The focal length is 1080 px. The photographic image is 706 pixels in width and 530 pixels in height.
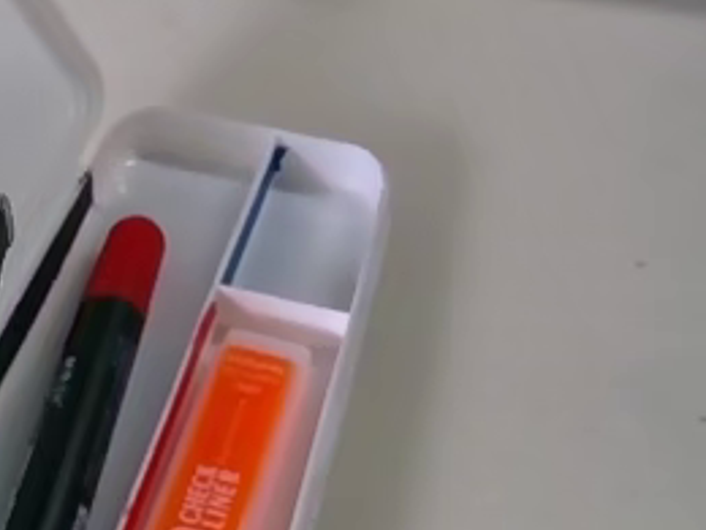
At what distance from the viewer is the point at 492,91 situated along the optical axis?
14.37 inches

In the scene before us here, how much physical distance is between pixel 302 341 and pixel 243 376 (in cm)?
2.1

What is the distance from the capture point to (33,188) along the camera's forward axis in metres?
0.29

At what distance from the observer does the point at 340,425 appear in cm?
27.9

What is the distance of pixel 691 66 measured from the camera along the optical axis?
1.261 ft

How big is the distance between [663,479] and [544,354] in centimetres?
4.3

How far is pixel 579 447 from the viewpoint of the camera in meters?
0.28

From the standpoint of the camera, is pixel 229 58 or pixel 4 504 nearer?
pixel 4 504

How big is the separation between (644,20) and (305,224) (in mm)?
168

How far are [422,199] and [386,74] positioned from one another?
0.189 feet

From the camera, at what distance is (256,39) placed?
37.1cm

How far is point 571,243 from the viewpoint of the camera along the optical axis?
32.5cm

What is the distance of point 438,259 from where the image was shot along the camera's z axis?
31.6 cm

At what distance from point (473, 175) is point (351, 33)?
0.08 meters

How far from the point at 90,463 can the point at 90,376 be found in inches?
0.86

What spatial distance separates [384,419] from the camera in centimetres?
28.2

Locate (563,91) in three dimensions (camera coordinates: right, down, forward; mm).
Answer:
(71, -60, 369)

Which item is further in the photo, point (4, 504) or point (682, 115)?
point (682, 115)

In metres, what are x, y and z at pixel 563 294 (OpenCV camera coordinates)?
(0.059, 0.008, 0.312)

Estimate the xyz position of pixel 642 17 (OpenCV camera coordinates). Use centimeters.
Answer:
(10.7, -9.2, 40.1)
